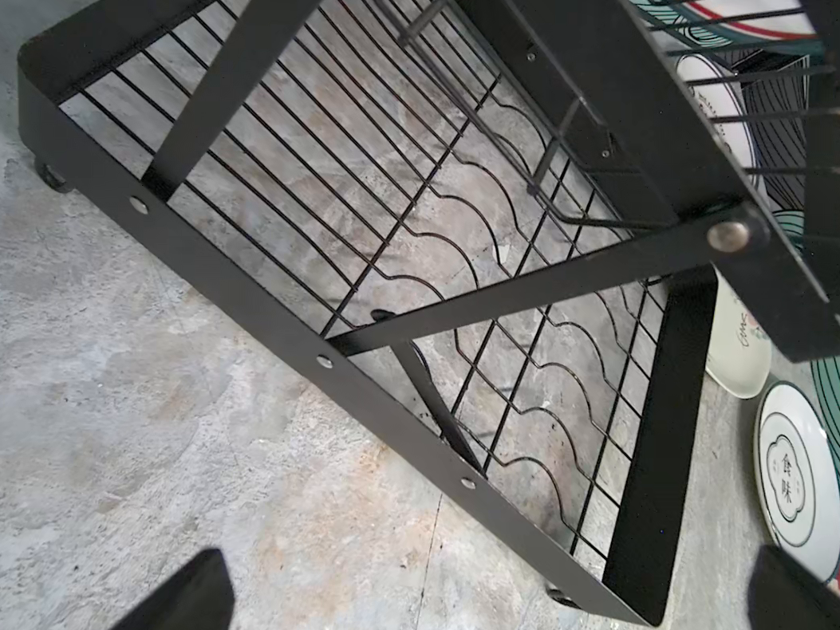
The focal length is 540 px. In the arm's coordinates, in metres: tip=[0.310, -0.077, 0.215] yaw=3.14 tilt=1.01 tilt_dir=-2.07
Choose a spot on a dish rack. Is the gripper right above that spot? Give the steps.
Dish rack: at (381, 116)
Going straight down, the gripper lands at: (207, 522)
Offset right in the picture ≈ 0.067 m
Offset up in the picture ≈ 0.230 m
Picture right, in the arm's axes = (cos(yaw), sin(yaw)) = (cos(3.14), sin(3.14)) = (-1.000, 0.002)
Picture up, in the arm's axes = (-sin(yaw), cos(yaw)) = (-0.002, -1.000)
Move = offset right × picture right + offset up × picture up = 0.067 × (-1.000, 0.002) + 0.230 × (-0.002, -1.000) = (-0.067, -0.230) m
Target = tip + move = (0.310, -0.077) + (-0.067, -0.230) = (0.243, -0.307) m
Distance to move = √((-0.067)² + (-0.230)²) = 0.240 m
Lined up (within 0.02 m)? 0.240 ≥ 0.02, so no
